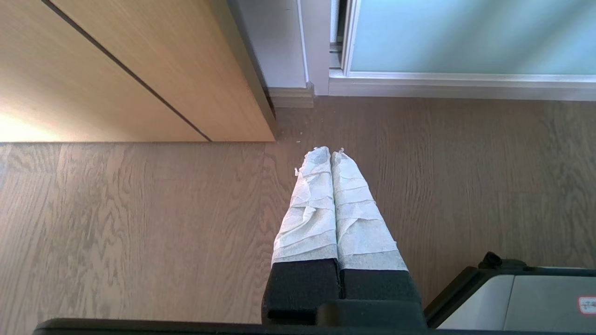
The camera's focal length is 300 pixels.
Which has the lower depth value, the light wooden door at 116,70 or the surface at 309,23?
It's the light wooden door at 116,70.
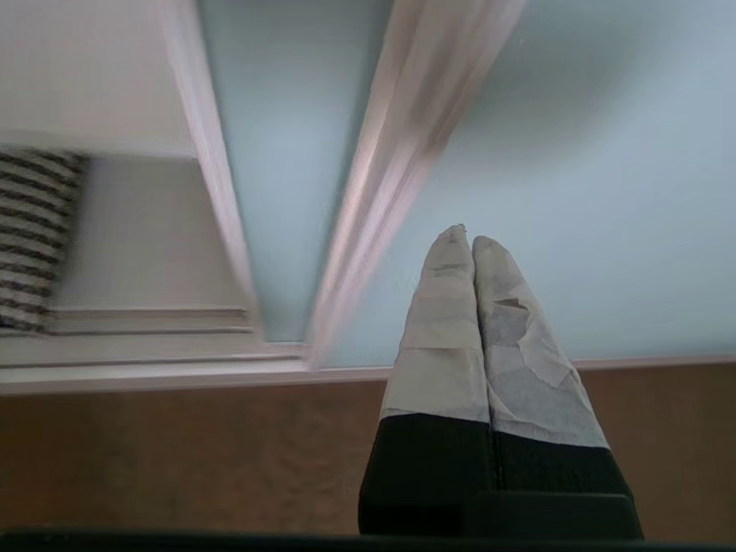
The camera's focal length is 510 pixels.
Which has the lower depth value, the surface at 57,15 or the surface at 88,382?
It's the surface at 57,15.
